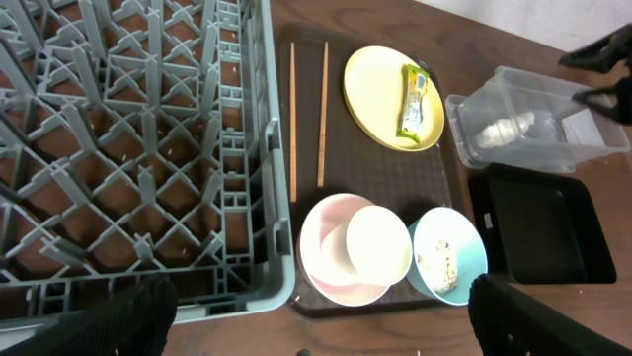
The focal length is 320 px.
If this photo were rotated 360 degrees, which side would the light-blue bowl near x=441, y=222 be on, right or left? right
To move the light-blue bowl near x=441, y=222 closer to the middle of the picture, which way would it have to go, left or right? left
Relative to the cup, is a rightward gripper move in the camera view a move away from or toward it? toward
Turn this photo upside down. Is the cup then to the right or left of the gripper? left
